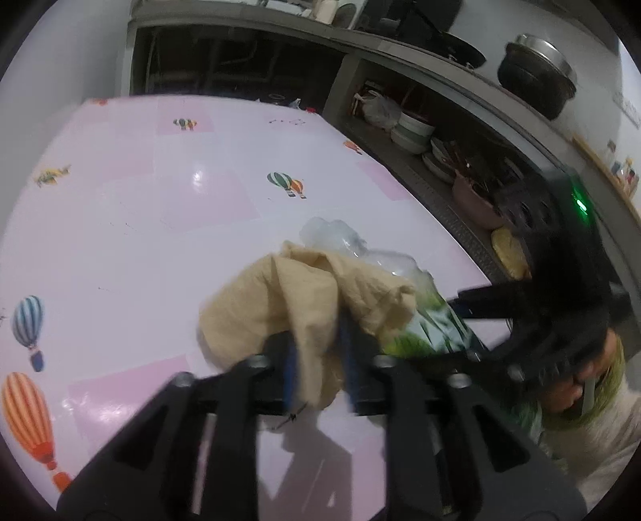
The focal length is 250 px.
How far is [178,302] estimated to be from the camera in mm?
147

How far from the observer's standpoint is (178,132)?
0.287 meters

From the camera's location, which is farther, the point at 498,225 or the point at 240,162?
the point at 498,225

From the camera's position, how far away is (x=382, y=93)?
980 mm

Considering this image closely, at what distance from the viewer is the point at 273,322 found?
118 millimetres

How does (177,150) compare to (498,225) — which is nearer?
(177,150)

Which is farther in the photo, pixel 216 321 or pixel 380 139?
pixel 380 139

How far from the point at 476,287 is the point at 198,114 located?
0.471m

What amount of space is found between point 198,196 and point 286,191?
98mm

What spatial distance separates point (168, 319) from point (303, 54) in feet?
5.130

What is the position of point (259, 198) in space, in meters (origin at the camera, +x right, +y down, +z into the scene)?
(-0.065, -0.059, 0.248)

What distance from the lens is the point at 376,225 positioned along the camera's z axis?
0.938 ft

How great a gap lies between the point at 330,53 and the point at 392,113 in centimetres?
59.6

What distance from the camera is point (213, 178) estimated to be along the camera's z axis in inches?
9.65

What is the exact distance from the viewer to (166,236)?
0.582ft

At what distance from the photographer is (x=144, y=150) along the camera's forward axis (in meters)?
0.238

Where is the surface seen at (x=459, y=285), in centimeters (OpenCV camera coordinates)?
(16.9, 3.6, 26.8)
